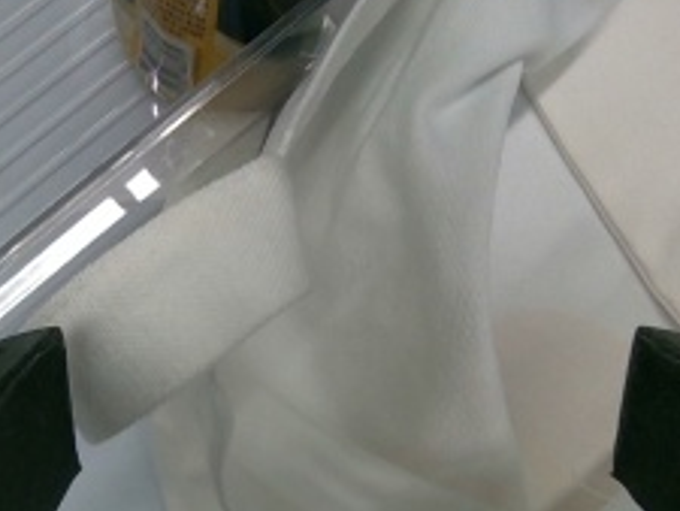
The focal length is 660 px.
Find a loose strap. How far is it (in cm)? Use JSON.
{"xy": [173, 294], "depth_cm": 10.1}
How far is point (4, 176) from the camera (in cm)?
19.9
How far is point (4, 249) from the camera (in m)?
0.198
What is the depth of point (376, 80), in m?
0.154
